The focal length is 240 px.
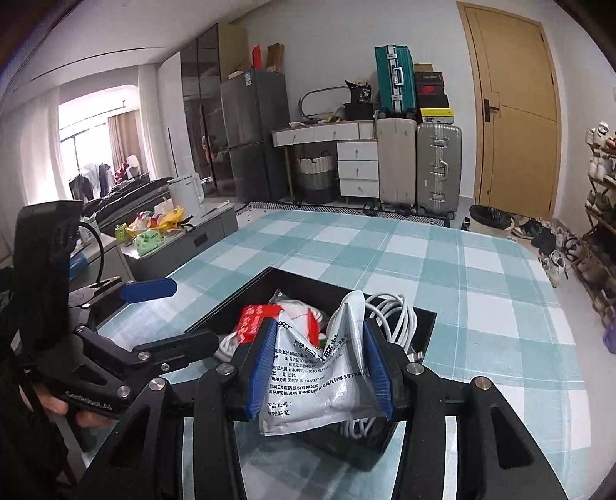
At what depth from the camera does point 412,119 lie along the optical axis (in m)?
1.43

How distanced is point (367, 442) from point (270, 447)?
3.98 inches

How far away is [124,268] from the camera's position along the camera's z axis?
1.980 ft

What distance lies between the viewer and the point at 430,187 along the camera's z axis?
1.59 meters

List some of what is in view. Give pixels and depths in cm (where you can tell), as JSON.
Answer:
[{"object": "black tray", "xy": [420, 327]}, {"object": "silver packet", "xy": [316, 381], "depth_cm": 10.9}]

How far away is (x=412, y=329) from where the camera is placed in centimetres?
15.4

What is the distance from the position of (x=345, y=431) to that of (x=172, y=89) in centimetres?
375.7

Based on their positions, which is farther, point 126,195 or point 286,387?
point 126,195

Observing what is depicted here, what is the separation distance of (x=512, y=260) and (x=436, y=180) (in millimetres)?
1438

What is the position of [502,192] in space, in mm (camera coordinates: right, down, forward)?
(1749, -708, 1674)

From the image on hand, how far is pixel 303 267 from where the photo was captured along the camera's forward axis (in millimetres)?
390

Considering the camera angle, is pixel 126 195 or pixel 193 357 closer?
pixel 193 357

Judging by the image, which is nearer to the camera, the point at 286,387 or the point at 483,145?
the point at 286,387

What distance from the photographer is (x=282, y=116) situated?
2108mm

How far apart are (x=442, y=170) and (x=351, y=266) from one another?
1556 millimetres

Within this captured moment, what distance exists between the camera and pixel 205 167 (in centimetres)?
266.2

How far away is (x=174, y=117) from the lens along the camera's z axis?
2298 millimetres

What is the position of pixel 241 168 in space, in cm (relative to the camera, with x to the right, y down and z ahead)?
(-82.6, -104.8, 227.1)
